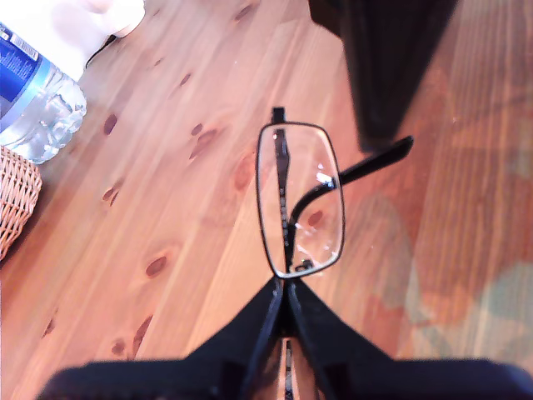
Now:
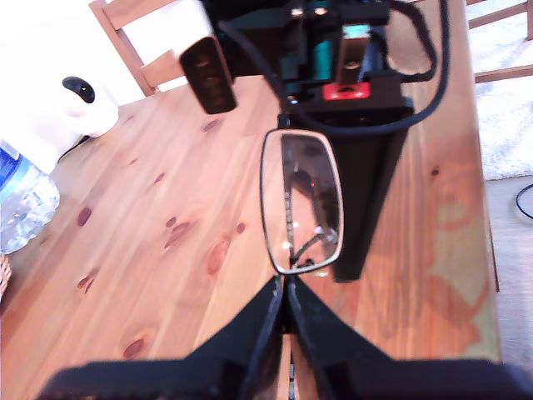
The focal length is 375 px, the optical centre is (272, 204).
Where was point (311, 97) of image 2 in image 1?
moved
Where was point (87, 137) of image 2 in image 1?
[113, 38]
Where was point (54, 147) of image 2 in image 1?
[80, 49]
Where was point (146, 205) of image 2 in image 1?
[172, 110]
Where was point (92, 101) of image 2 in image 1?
out of view
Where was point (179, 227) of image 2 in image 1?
[205, 135]
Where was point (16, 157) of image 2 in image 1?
[34, 58]
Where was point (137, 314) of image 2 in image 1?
[161, 230]
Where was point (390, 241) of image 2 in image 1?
[470, 150]
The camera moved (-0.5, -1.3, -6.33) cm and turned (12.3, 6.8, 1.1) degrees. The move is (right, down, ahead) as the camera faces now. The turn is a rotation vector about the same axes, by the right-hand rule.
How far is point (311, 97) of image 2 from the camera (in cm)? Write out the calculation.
Same point in image 1: it moved, so can't triangulate
Depth by eye: about 18.9 cm
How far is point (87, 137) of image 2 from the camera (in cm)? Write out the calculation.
Same point in image 1: (113, 38)
Lens distortion: small
Without the rotation = (113, 38) rotated by (-12.3, -6.8, -1.1) degrees = (68, 124)
Shift in x = 68 - 87 = -19 px
Pixels from centre = 68 - 272 = -204 px
Depth = (focal length * move right - pixels from centre * move ahead) / shift = (375 * (-0.5) - (-204) * (-6.33)) / (-19) = (-187.5 - 1291.32) / (-19) = -1478.82 / (-19) = 77.8 cm
